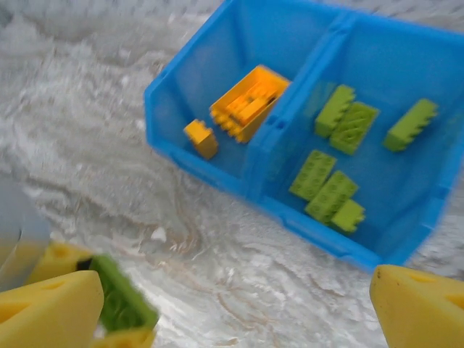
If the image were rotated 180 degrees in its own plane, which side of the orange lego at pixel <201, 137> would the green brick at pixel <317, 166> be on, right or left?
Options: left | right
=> left
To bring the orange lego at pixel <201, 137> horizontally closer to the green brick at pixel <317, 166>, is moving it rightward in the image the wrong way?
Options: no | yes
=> no
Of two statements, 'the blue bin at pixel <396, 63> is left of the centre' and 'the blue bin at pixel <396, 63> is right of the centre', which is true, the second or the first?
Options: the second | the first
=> the second
